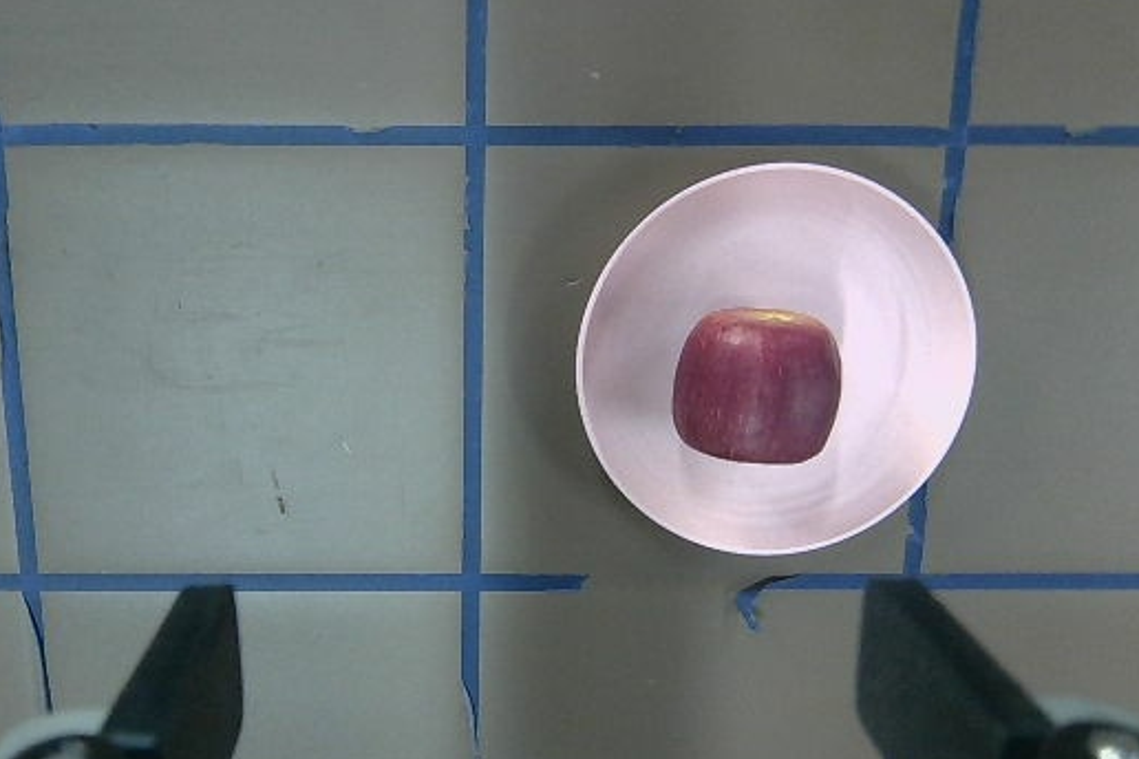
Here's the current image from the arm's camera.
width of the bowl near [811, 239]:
19 cm
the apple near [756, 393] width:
7 cm
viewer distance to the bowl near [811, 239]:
51 cm
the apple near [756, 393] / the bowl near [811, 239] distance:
10 cm
